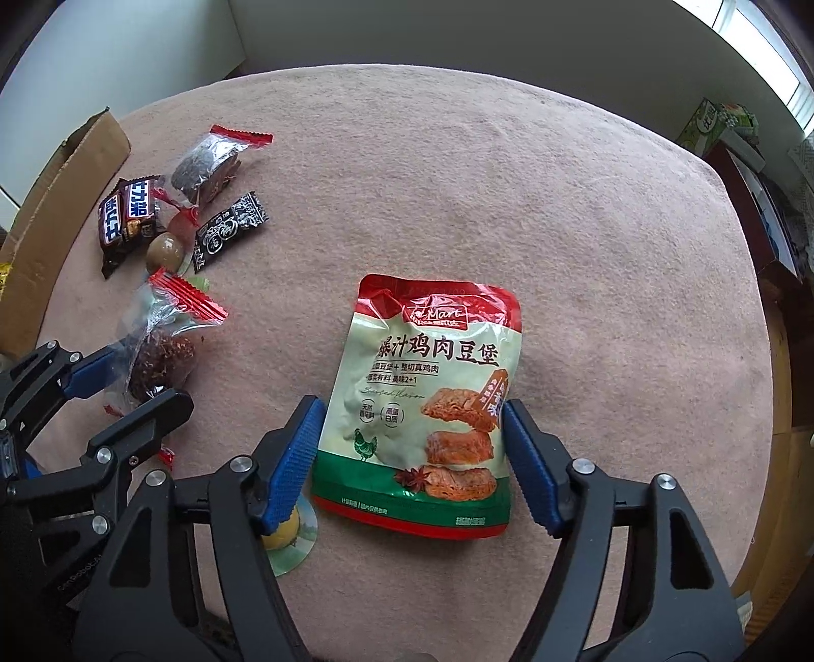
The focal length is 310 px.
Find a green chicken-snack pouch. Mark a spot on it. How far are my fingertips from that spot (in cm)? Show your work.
Where the fingertips would meet: pixel (411, 408), depth ≈ 12.9 cm
Green chicken-snack pouch: pixel (411, 456), depth ≈ 9.7 cm
Ahead = object depth - fingertip depth = 9.7 - 12.9 = -3.2 cm
Right of the fingertips ≈ 0.0 cm
Down from the fingertips ≈ 0.8 cm
Distance = sqrt(ahead^2 + right^2 + down^2) = sqrt((-3.2)^2 + 0.0^2 + 0.8^2) = 3.3 cm
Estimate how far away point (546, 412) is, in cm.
11.7
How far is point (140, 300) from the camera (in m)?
0.106
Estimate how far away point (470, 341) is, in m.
0.110
